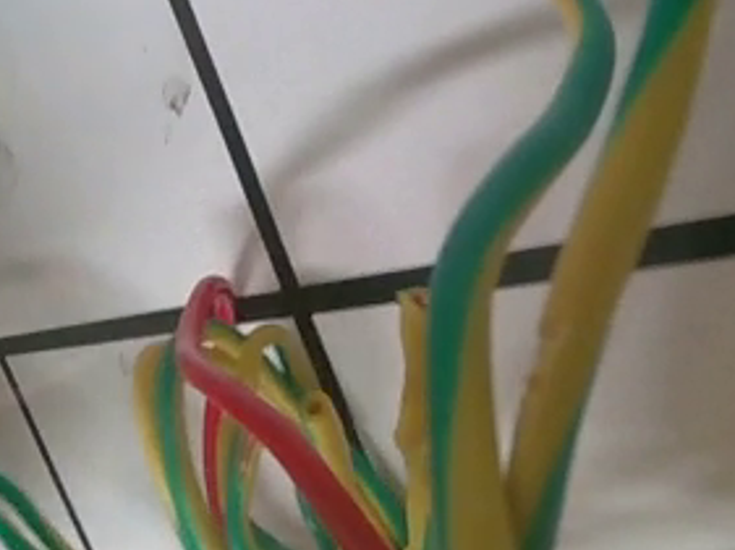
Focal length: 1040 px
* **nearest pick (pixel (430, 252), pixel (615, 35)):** pixel (615, 35)
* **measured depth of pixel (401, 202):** 11.5 cm
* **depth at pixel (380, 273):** 12.2 cm
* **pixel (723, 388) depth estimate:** 9.4 cm
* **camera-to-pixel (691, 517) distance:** 10.3 cm
